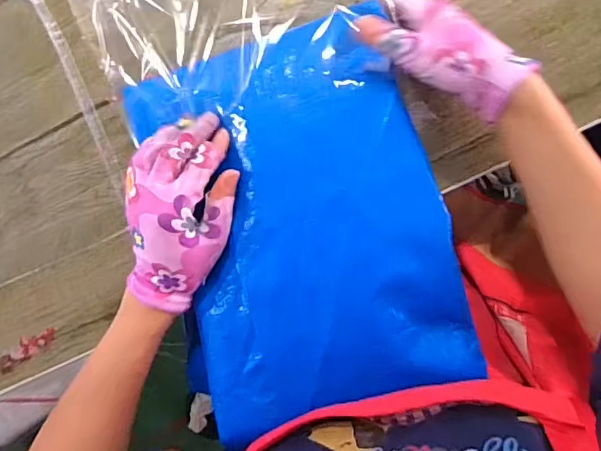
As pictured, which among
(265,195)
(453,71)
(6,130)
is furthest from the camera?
(6,130)

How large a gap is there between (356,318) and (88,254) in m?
0.280

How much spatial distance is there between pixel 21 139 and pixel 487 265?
0.502 meters

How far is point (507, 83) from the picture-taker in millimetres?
345

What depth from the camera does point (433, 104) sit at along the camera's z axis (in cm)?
44.8

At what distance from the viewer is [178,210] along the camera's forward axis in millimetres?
362

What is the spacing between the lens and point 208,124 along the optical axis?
38.2 cm

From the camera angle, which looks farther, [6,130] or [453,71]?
[6,130]

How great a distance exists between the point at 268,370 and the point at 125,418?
12.4 centimetres

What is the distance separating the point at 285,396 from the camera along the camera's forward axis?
0.397 m

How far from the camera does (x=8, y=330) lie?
0.499 meters

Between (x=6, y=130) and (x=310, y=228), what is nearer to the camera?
(x=310, y=228)

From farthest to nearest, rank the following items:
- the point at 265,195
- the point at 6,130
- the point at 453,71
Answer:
the point at 6,130 > the point at 265,195 > the point at 453,71

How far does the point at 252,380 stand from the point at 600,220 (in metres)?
0.289

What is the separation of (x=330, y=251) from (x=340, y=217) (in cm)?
2.7

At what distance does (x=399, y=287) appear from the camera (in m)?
0.369

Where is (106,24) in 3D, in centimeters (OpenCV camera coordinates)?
(-16.7, -17.2, 40.1)

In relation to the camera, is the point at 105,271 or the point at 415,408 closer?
the point at 415,408

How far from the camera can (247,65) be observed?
15.22 inches

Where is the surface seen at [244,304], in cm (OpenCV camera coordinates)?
(-4.5, 6.2, 39.9)

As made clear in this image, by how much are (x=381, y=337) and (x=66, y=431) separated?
0.259m

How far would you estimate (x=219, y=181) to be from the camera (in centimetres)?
37.4

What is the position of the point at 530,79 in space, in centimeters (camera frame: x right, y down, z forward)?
(16.7, -10.7, 34.8)
